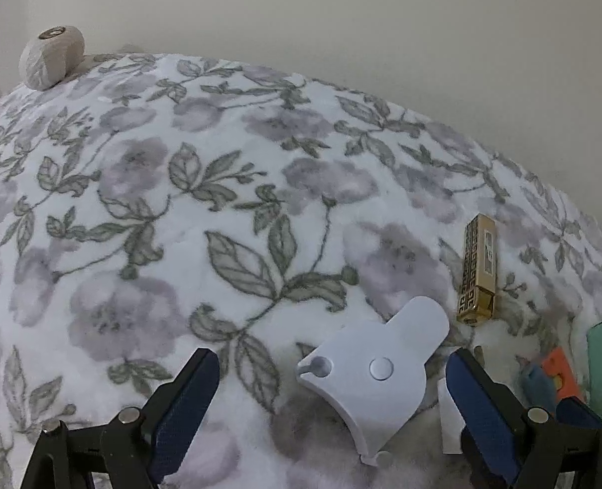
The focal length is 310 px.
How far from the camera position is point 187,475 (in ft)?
0.34

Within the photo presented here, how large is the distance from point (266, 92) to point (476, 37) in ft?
0.75

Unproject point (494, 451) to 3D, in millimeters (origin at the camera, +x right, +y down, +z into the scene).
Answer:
(53, 58, 58)

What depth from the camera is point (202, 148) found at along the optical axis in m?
0.22

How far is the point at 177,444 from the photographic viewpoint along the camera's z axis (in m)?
0.07

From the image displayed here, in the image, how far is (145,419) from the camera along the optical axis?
0.07 metres

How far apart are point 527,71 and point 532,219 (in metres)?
0.17

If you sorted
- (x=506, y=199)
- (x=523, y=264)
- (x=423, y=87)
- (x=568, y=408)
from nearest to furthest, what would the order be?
1. (x=568, y=408)
2. (x=523, y=264)
3. (x=506, y=199)
4. (x=423, y=87)

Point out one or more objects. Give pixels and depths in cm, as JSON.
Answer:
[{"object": "flowered blanket", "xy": [143, 205], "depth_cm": 18.6}]

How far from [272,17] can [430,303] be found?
0.36 m

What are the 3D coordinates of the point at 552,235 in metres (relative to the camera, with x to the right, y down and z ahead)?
(0.235, -0.014, 0.216)

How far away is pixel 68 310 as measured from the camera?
0.14 meters

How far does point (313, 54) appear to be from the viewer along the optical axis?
31.9cm

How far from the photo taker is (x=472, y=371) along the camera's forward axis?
0.08 meters

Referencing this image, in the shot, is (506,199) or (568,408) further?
(506,199)

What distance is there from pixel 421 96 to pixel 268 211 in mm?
247

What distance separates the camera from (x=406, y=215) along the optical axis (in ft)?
0.67

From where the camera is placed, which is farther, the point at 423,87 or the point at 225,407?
the point at 423,87
